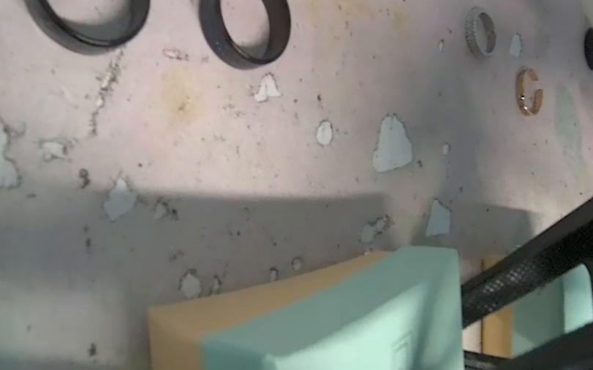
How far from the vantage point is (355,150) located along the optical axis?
5.89 inches

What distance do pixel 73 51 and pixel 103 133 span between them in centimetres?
1.6

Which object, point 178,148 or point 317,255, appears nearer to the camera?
point 178,148

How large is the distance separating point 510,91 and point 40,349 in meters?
0.200

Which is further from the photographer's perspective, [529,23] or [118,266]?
[529,23]

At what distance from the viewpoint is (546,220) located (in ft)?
0.783

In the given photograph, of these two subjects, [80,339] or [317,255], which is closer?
[80,339]

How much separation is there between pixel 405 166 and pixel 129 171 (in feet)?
0.314

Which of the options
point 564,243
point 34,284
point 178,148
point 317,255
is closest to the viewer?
point 34,284

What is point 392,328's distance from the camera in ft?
0.334

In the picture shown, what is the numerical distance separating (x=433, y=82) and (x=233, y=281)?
0.338 feet

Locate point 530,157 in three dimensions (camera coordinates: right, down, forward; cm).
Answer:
(10.6, -1.2, 22.9)

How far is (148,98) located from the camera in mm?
106

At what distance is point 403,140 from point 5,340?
12.5 centimetres

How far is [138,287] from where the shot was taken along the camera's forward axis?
0.104 m

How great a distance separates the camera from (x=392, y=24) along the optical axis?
162 mm

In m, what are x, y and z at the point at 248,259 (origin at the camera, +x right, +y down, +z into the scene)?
(-0.012, 0.018, 0.122)

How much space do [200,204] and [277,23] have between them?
1.92 inches

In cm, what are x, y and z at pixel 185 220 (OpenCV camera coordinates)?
(-2.6, 0.8, 11.1)

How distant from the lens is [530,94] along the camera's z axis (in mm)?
230

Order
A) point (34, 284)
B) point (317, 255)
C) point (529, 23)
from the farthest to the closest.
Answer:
point (529, 23) → point (317, 255) → point (34, 284)

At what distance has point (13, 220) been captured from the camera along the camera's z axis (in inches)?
3.47

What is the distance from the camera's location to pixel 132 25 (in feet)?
0.325
